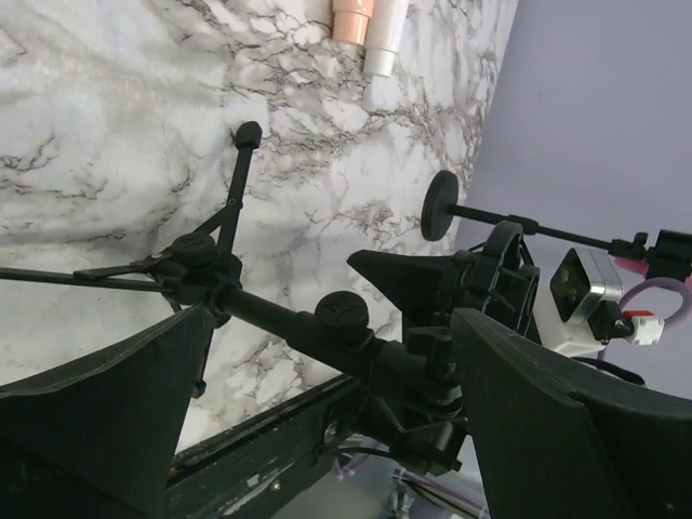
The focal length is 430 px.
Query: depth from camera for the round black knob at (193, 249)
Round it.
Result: 22cm
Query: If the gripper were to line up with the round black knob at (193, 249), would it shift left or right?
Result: Left
